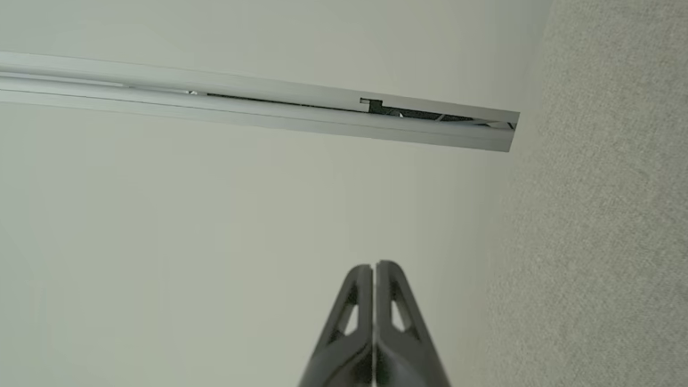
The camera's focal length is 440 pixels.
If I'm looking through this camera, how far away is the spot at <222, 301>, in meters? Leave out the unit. 0.829
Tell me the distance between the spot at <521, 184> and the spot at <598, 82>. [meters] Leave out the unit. 0.118
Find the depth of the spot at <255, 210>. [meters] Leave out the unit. 0.764
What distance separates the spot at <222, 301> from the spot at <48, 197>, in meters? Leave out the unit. 0.339
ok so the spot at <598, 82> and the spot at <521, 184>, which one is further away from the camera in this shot spot at <521, 184>
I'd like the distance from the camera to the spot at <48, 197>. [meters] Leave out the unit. 0.769
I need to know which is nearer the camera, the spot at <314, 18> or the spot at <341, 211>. spot at <314, 18>
